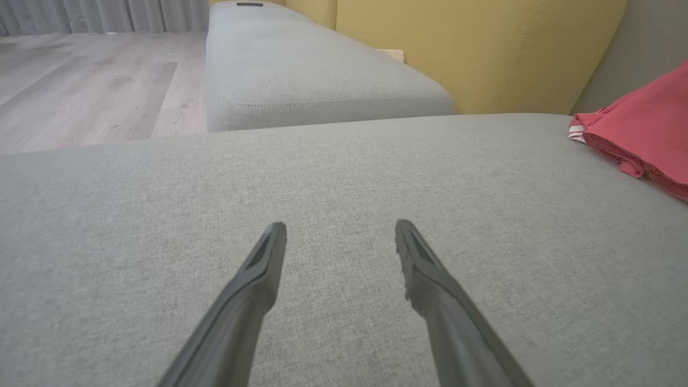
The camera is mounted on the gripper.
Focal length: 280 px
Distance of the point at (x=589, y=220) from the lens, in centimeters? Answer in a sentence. The camera sees the point at (x=589, y=220) at a depth of 22.2 cm.
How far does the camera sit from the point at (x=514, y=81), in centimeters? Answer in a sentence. The distance from the camera to the point at (x=514, y=81) is 61.8 cm.
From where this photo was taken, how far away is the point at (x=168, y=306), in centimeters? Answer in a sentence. Relative to the camera, the point at (x=168, y=306) sits at a depth of 13.4 cm.
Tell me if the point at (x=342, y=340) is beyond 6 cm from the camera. yes
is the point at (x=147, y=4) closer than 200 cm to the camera no
